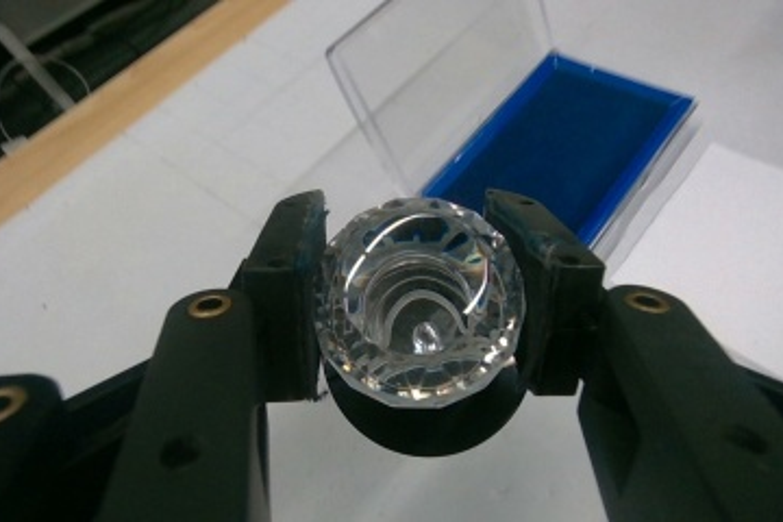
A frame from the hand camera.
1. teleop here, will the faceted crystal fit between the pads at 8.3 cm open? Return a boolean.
true
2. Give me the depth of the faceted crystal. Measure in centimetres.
roughly 9.5 cm
